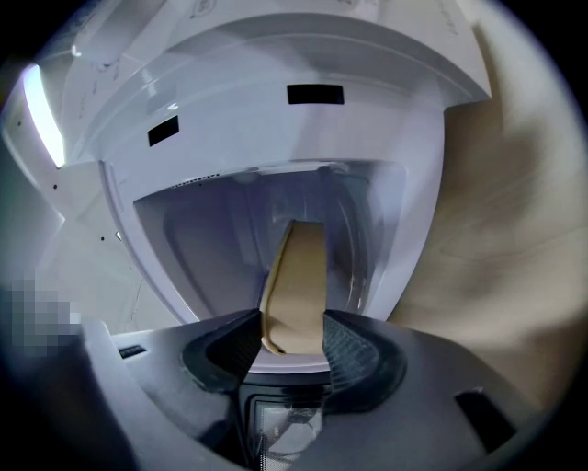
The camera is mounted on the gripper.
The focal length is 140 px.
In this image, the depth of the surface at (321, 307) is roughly 94 mm.
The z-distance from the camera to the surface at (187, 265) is 119 mm.
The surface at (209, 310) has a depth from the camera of 145 mm.
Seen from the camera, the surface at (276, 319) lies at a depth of 91 mm.
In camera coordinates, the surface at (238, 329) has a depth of 67 mm.
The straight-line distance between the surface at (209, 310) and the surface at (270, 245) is 248 mm.
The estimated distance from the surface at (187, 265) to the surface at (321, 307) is 131 mm.
